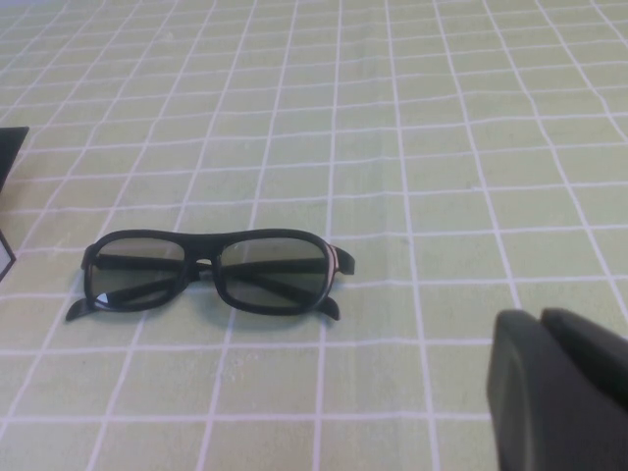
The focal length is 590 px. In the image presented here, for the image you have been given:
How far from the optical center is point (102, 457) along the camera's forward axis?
26.7cm

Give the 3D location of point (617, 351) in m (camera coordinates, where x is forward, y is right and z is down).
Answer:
(0.096, 0.049, 0.017)

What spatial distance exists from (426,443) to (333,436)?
0.131 ft

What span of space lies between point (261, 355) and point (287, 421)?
1.60 inches

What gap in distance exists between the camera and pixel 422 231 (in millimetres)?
355

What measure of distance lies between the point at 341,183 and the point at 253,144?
0.290 ft

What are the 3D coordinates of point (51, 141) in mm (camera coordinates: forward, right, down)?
(492, -213, -87)

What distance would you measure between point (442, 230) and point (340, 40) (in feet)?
0.970

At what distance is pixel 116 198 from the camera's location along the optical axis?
419 mm

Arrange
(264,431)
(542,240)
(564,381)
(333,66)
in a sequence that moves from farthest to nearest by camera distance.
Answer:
(333,66) > (542,240) > (264,431) > (564,381)

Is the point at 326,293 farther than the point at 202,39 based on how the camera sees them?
No

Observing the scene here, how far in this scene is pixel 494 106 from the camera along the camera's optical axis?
451mm

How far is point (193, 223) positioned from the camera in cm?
38.7

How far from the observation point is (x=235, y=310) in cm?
32.4

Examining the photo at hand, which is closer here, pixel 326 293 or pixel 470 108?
pixel 326 293

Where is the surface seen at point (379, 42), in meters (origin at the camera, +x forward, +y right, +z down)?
(0.561, 0.063, -0.193)

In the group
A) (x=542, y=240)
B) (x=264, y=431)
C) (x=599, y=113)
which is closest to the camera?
(x=264, y=431)

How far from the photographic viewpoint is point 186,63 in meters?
0.578

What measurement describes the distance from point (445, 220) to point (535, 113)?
139mm

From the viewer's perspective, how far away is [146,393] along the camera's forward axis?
0.950ft

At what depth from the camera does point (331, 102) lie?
0.486 metres

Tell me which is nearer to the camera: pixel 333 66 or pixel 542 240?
pixel 542 240

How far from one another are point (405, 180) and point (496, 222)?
0.228ft
